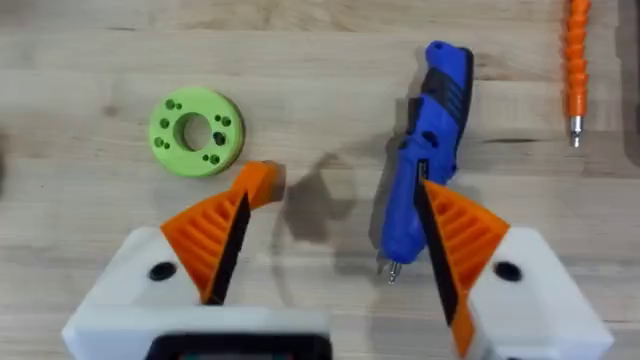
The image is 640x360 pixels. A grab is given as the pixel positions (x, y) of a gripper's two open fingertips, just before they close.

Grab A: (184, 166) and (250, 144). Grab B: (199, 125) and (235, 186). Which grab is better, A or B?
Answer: B

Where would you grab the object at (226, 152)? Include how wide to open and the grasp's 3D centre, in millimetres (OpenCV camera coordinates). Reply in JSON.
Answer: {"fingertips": [[170, 174], [181, 86]], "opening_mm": 90, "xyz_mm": [-150, -45, 369]}

